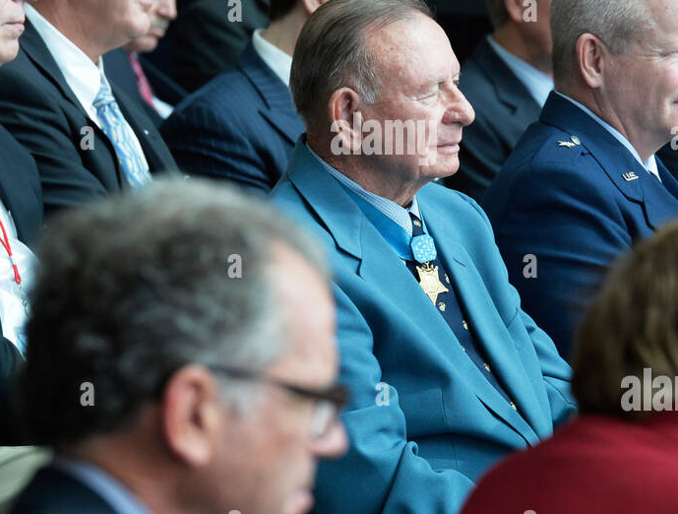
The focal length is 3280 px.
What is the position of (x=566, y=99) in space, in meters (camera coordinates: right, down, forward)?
(0.50, -0.35, 7.27)

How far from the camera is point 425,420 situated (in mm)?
5666

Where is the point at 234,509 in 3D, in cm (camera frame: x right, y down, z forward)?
(-10, 24, 318)

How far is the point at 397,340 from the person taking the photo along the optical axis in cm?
561

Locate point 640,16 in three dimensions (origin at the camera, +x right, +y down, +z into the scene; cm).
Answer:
(67, -54, 729)

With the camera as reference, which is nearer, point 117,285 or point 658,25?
point 117,285

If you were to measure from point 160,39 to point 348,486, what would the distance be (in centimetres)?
720

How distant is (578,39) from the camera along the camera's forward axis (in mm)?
7344

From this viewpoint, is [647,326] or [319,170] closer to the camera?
[647,326]

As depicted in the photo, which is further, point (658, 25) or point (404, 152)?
point (658, 25)

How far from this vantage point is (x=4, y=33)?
637 centimetres

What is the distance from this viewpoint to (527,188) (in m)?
6.79

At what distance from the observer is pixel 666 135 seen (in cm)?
729

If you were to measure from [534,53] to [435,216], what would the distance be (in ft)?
11.3

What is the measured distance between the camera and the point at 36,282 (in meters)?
3.21

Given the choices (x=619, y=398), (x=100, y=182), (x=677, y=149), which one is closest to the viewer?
(x=619, y=398)

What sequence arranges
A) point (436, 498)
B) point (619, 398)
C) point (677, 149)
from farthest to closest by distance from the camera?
point (677, 149) → point (436, 498) → point (619, 398)

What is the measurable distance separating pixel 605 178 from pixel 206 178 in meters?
1.42

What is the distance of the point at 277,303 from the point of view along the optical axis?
3165mm

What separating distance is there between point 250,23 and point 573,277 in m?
3.88

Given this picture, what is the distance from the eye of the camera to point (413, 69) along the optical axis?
6254 millimetres

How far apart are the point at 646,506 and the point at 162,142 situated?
15.0ft

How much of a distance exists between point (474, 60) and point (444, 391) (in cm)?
412
